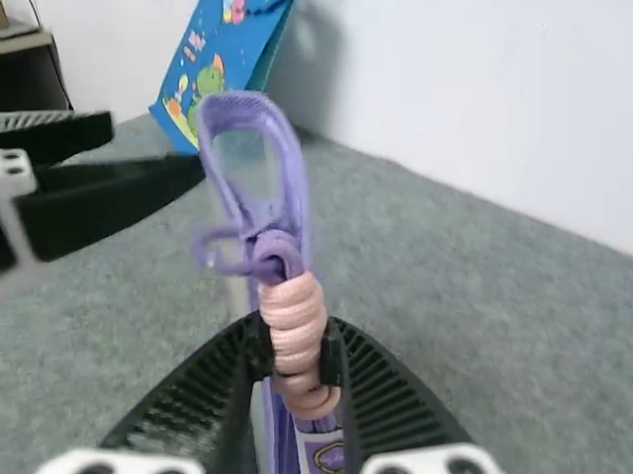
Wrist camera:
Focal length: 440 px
Guess how far the surface at (273, 262) is from the lens.
a. 3.1 inches
b. 6.7 inches
c. 4.6 inches
-> c. 4.6 inches
i need the depth for the surface at (510, 264)
a. 37.8 inches
b. 56.0 inches
c. 25.5 inches
d. 17.2 inches
-> d. 17.2 inches
Report the point-to-point distance between the surface at (332, 79) and the surface at (502, 438).
a. 10.2 inches
b. 18.3 inches
-> b. 18.3 inches
The surface at (185, 43) is how far from the surface at (510, 264)?
a. 9.6 inches
b. 20.0 inches
c. 13.9 inches
-> b. 20.0 inches
